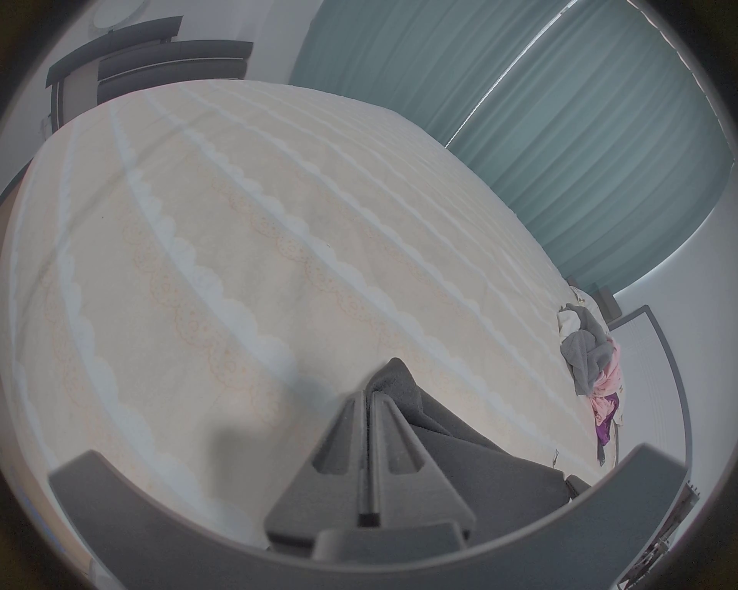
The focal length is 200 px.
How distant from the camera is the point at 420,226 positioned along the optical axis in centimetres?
22.5

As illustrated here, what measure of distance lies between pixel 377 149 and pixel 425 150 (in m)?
0.343

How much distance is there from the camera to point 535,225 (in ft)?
3.557

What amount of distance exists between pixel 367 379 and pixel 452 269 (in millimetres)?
160

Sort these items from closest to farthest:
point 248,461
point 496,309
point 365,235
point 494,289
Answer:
point 248,461 → point 365,235 → point 496,309 → point 494,289

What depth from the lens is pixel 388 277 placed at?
0.157m

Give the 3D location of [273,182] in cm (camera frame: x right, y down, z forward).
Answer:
(-8.5, -10.1, 15.1)

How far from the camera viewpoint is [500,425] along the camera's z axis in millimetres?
137

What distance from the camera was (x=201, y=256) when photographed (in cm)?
9.6

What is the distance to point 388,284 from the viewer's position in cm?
15.4

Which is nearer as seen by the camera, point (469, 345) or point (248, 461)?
point (248, 461)

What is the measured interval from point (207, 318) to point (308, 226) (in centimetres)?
9.6

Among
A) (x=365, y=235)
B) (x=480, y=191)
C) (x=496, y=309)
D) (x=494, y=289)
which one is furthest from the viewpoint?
(x=480, y=191)

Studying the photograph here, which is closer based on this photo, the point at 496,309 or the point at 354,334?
the point at 354,334

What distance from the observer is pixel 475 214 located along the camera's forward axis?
1.271 ft

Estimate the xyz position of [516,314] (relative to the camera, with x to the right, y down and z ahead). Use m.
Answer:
(0.214, 0.027, 0.248)

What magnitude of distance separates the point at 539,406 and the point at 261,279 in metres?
0.322

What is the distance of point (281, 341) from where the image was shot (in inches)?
3.86

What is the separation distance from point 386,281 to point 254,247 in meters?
0.098

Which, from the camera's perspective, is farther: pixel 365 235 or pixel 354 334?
pixel 365 235

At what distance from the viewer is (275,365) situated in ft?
0.299

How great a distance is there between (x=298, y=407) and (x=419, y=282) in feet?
0.442

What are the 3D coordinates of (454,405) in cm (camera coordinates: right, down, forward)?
(6.3, 8.0, 12.7)
